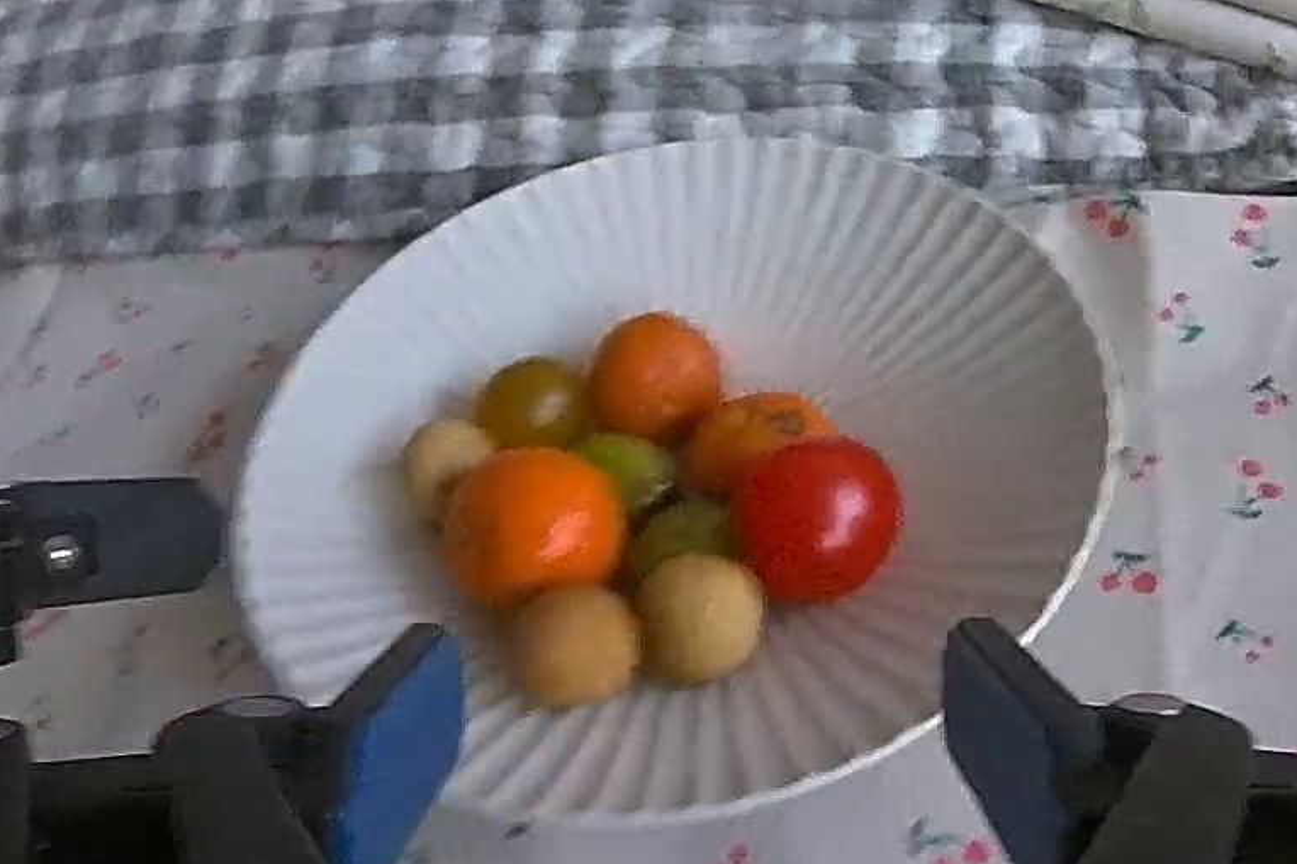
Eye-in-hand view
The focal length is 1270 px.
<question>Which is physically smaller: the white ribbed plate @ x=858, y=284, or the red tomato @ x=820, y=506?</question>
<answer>red tomato</answer>
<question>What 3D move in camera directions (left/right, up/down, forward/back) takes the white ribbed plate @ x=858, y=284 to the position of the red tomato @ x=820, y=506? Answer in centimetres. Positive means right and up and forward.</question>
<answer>(-1.7, -5.1, -7.5)</answer>
